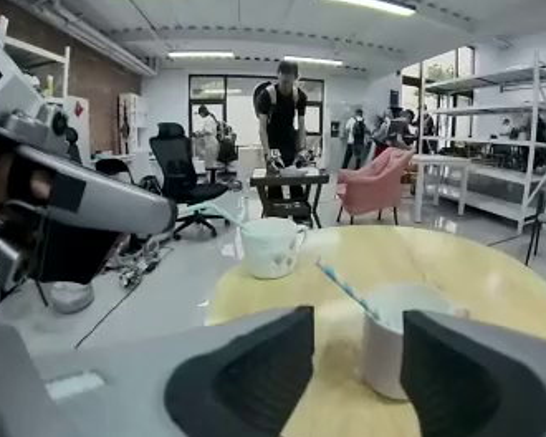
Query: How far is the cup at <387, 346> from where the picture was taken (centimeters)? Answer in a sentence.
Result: Seen from the camera, the cup at <387, 346> lies at a depth of 18.3 cm.
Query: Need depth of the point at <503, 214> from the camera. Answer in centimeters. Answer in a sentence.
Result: Seen from the camera, the point at <503, 214> lies at a depth of 205.6 cm.
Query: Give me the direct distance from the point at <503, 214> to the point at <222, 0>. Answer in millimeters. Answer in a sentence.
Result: The actual distance between the point at <503, 214> and the point at <222, 0> is close to 4663 mm.
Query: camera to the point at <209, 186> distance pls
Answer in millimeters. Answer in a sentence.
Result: Seen from the camera, the point at <209, 186> lies at a depth of 2771 mm.
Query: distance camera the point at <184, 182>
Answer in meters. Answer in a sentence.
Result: The point at <184, 182> is at a depth of 2.676 m.
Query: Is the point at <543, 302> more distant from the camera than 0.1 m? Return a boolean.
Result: True
